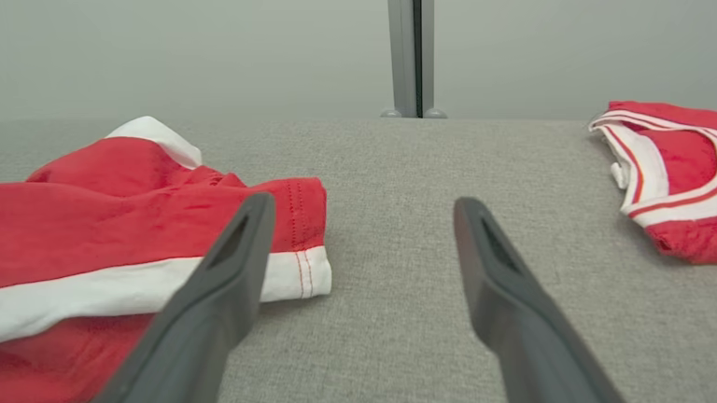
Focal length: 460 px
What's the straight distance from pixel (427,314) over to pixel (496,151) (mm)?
181
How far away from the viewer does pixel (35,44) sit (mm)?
835
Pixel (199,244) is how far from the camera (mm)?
213
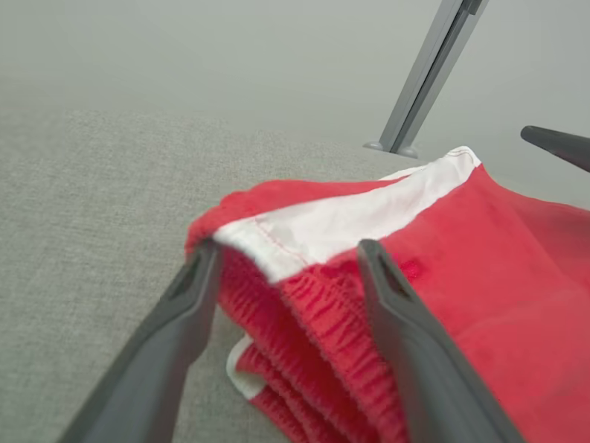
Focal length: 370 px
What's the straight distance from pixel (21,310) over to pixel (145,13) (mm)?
510
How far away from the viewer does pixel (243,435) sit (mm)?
130
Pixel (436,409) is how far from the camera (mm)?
61
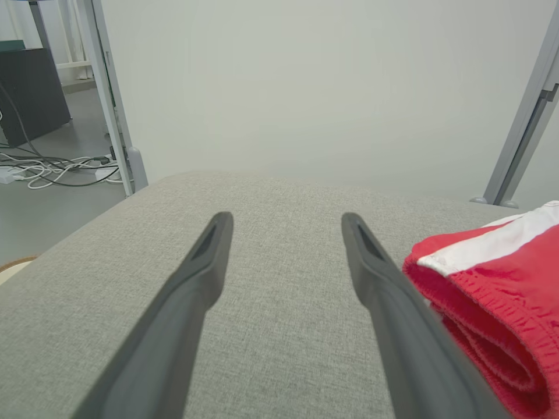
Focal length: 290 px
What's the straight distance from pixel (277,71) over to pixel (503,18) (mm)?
453
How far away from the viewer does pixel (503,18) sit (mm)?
470
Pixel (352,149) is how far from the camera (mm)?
688
